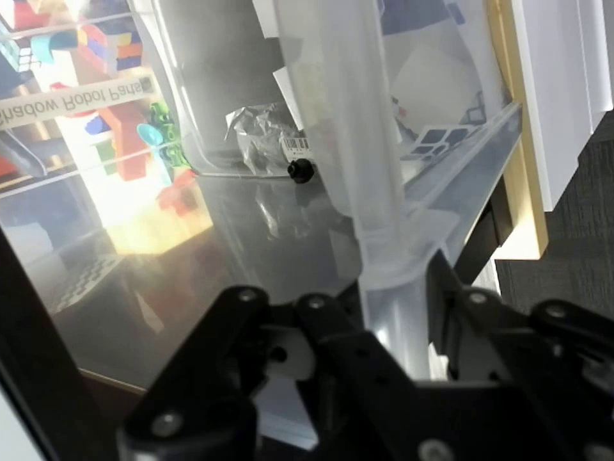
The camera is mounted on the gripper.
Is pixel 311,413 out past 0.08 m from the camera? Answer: yes
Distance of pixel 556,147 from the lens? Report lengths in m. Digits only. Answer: 0.483
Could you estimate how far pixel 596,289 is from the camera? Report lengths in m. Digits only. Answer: 1.288
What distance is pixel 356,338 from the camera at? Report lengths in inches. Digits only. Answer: 4.1
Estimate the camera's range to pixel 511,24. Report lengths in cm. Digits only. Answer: 39.0
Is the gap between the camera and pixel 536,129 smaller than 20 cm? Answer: no
